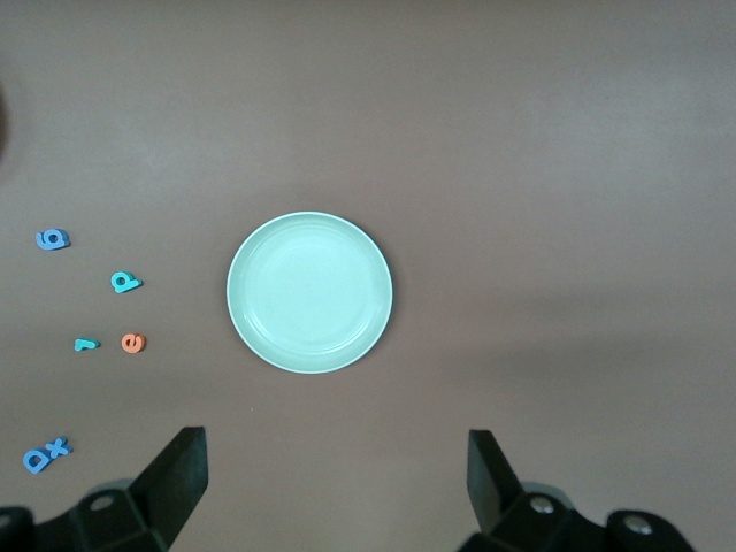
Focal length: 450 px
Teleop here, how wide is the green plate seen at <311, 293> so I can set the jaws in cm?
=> 19.8 cm
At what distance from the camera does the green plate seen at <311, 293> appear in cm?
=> 55.7 cm
